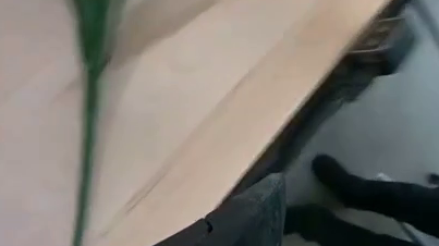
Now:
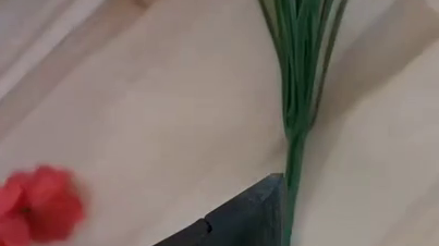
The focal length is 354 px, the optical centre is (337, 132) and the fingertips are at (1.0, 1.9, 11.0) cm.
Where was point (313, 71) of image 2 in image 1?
[105, 15]
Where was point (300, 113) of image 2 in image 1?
[96, 49]
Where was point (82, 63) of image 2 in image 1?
out of view
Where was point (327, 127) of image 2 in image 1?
[122, 67]
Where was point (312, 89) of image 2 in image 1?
[106, 33]
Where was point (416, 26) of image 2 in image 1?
out of view
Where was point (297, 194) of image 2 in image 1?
[98, 121]
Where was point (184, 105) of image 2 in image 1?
out of view
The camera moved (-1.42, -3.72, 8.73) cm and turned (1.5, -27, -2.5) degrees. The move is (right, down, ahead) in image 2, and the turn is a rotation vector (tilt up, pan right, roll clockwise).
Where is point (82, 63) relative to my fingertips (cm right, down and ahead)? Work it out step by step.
Same point in image 1: out of view, so can't triangulate
Depth by eye ≈ 16.1 cm
Right of the camera ≈ -11.8 cm
Down from the camera ≈ -3.2 cm
Offset = (right, down, depth) − fingertips = (-11.8, -3.2, 16.1) − (1.0, 1.9, 11.0) = (-12.8, -5.1, 5.1) cm
Between the fingers? no
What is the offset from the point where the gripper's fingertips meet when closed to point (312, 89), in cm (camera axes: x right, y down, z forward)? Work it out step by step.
Same point in image 1: (106, 33)
Lens distortion: small
Corrected for the turn = (106, 33) rotated by (-1.5, 27, 2.5) degrees = (303, 53)
Parallax in y = 53 − 89 = -36 px
Pixels from centre = 53 − 132 = -79 px
Depth = (focal length × move down − pixels from centre × move ahead) ÷ parallax = (354 × (-3.72) − (-79) × 8.73) ÷ (-36) = (-1316.88 − (-689.67)) ÷ (-36) = -627.21 ÷ (-36) = 17.4 cm
Right of the camera = (x − centre x) × depth ÷ focal length = (312 − 337) × 17.4 ÷ 354 = -1.2 cm
Down from the camera = (y − centre y) × depth ÷ focal length = (89 − 132) × 17.4 ÷ 354 = -2.1 cm
Offset = (right, down, depth) − fingertips = (-1.2, -2.1, 17.4) − (1.0, 1.9, 11.0) = (-2.2, -4.0, 6.4) cm
Between the fingers? no
